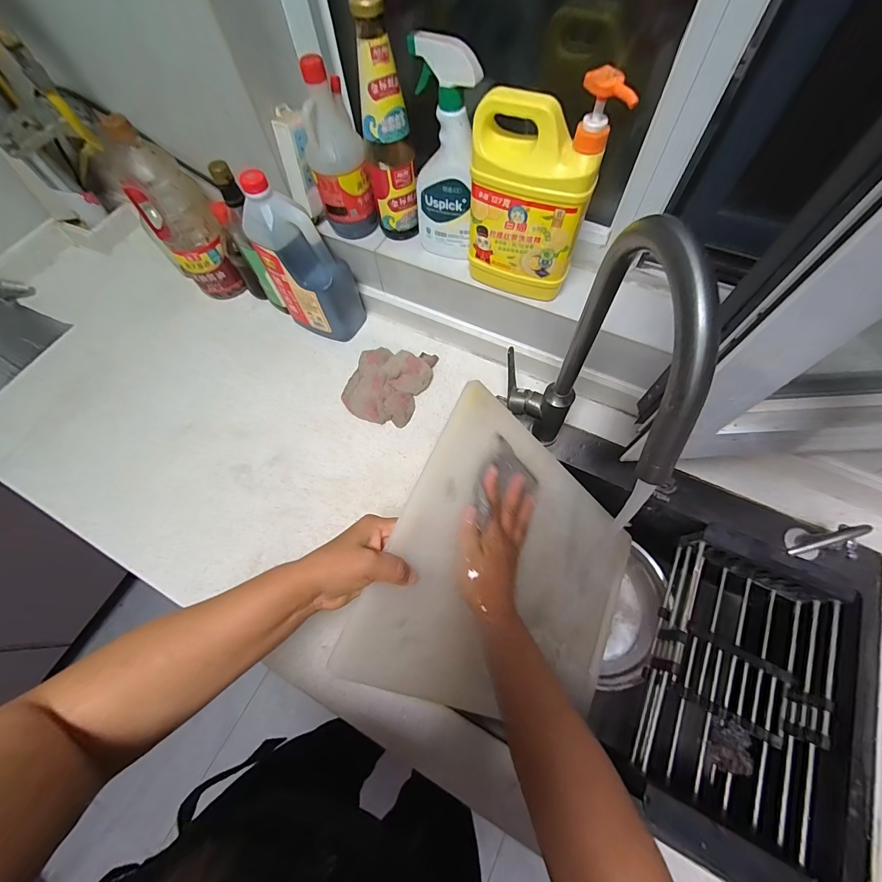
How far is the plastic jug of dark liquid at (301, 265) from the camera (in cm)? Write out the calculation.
Endpoints: (250, 168), (347, 341)
Real size ≈ 33.3 cm
Size in the image = √((347 − 250)² + (341 − 168)²) = 198 px
Focal length ≈ 370 px
Depth = focal length × real size ÷ size in the image = 370 × 33.3 ÷ 198 = 62.2 cm
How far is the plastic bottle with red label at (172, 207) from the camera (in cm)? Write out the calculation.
Endpoints: (103, 117), (240, 294)
Real size ≈ 40.8 cm
Size in the image = √((240 − 103)² + (294 − 117)²) = 224 px
Depth = focal length × real size ÷ size in the image = 370 × 40.8 ÷ 224 = 67.4 cm
